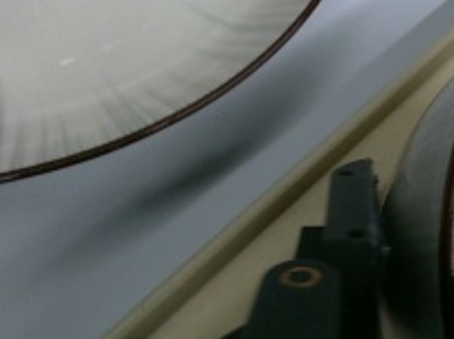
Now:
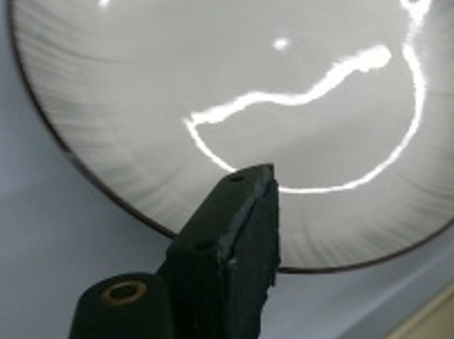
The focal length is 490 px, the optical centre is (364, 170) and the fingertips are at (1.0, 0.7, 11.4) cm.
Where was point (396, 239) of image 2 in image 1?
[164, 106]
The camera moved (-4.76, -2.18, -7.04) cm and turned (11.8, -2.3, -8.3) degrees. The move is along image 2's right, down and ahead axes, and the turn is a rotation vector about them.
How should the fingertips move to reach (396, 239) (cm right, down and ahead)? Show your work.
Same point in image 1: (164, 106)
Lens distortion: small
With the camera's turn undone = (164, 106) rotated by (-11.8, 2.3, 8.3) degrees = (192, 181)
Parallax in x = 192 - 396 = -204 px
Pixels from centre = 192 - 364 = -172 px
Depth = (focal length · move right - pixels from centre · move ahead) / parallax = (490 · (-4.76) - (-172) · (-7.04)) / (-204) = (-2332.4 - 1210.88) / (-204) = -3543.28 / (-204) = 17.4 cm
Right of the camera = (x - centre x) · depth / focal length = (396 - 364) · 17.4 / 490 = 1.1 cm
Down from the camera = (y - centre y) · depth / focal length = (239 - 170) · 17.4 / 490 = 2.5 cm
From the fingertips = (right, down, depth) - fingertips = (1.1, 2.5, 17.4) - (1.0, 0.7, 11.4) = (0.1, 1.8, 6.0) cm
Would the fingertips close on that exact spot? no
